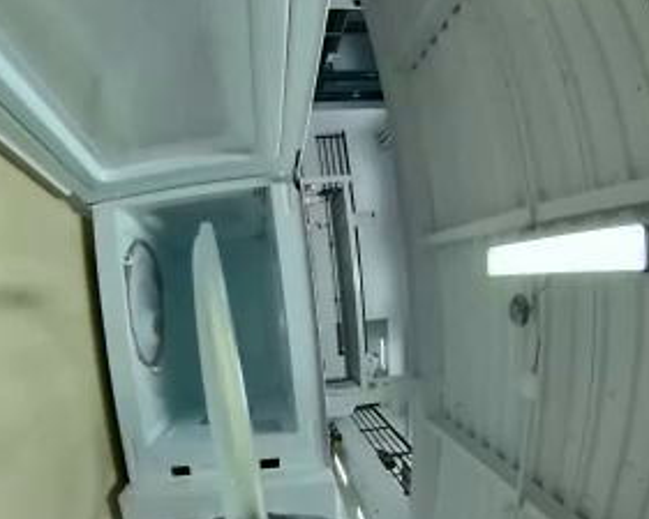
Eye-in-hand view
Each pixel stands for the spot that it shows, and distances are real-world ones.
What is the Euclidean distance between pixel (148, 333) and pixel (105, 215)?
~16.9 centimetres
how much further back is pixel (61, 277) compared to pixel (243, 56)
~5.9 centimetres
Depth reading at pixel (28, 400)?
~19.5 centimetres
